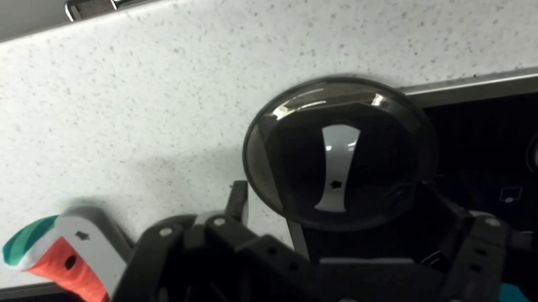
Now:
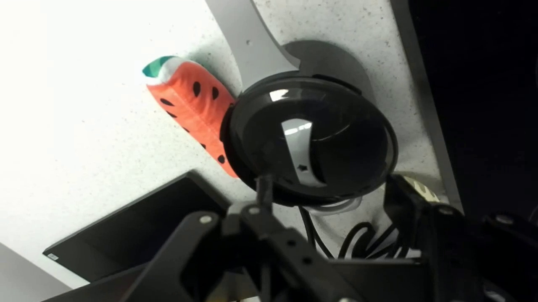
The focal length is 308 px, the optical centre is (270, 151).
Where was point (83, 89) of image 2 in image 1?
out of view
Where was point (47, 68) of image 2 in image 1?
out of view
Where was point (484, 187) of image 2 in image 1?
out of view
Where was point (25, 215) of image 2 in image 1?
out of view
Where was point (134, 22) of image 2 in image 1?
[20, 157]
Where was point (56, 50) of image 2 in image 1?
out of view
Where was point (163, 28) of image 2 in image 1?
[54, 171]
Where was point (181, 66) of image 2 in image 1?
[50, 249]
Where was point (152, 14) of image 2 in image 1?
[42, 158]
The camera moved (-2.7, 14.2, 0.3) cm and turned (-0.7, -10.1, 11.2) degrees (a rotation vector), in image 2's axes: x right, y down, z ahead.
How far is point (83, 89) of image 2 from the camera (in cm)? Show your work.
Match in image 1: out of view, so can't triangulate
Estimated depth ~ 30.7 cm
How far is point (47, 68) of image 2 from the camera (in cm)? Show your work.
Match in image 1: out of view, so can't triangulate
Estimated depth ~ 29.9 cm
